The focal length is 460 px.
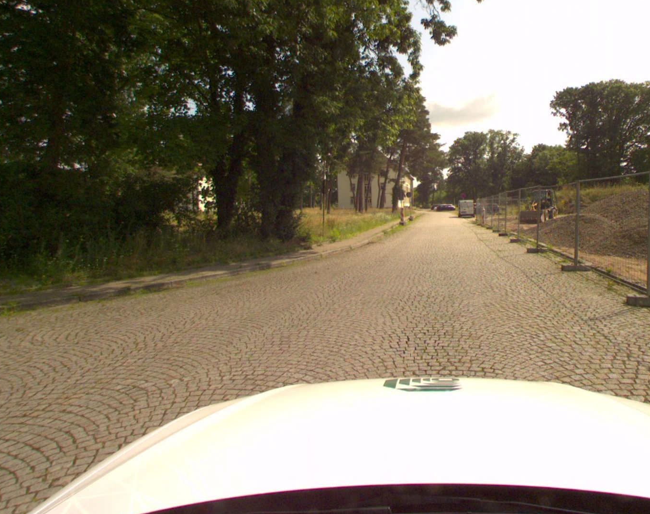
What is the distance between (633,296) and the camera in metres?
6.25

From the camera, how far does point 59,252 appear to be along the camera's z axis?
1411 cm

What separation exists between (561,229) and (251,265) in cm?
1276

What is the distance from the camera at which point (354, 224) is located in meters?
26.9

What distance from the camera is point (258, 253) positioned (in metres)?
15.4

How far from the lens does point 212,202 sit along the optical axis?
19.8 m

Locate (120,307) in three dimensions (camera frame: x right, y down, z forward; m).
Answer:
(-3.25, 0.76, 8.63)

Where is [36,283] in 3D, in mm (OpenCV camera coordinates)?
(-5809, 447, 11165)

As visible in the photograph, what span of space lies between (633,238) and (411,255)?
759 cm

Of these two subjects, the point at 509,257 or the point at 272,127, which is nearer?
the point at 509,257

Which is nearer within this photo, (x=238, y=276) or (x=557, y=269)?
(x=557, y=269)

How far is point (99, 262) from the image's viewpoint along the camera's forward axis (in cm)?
1292

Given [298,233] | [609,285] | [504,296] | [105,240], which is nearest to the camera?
[504,296]

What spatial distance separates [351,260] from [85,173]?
328 inches

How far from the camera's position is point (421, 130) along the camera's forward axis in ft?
209

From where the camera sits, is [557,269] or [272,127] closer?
[557,269]

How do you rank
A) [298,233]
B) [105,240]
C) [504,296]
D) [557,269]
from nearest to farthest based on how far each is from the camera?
[504,296] → [557,269] → [105,240] → [298,233]

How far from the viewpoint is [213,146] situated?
47.7 ft

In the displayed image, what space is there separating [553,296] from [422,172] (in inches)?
2283

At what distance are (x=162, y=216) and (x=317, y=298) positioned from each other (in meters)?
8.60

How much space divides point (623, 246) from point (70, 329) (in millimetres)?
14745

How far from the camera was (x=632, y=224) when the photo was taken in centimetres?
1421

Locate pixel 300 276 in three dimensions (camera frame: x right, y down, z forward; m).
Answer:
(-0.44, 0.40, 10.68)
